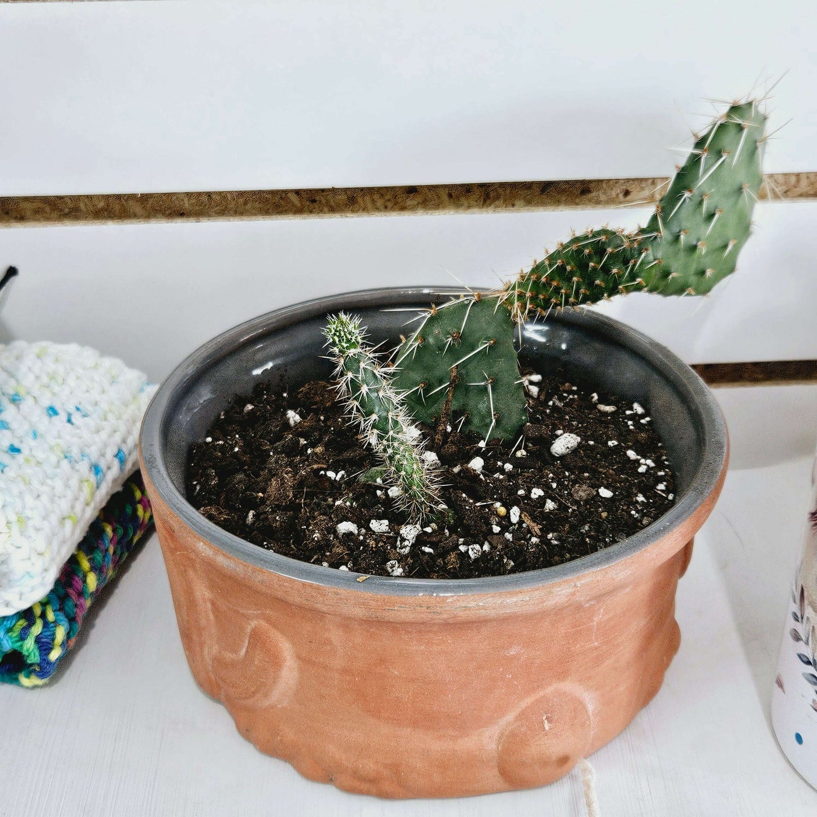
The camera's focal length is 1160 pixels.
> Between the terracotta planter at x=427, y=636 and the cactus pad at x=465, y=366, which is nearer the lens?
terracotta planter
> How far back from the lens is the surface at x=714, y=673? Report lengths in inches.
17.2
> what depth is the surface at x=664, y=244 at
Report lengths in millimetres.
380
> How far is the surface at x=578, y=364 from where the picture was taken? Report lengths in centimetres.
46.9
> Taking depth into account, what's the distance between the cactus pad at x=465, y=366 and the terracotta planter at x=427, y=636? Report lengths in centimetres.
11.8
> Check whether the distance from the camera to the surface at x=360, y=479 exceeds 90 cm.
No
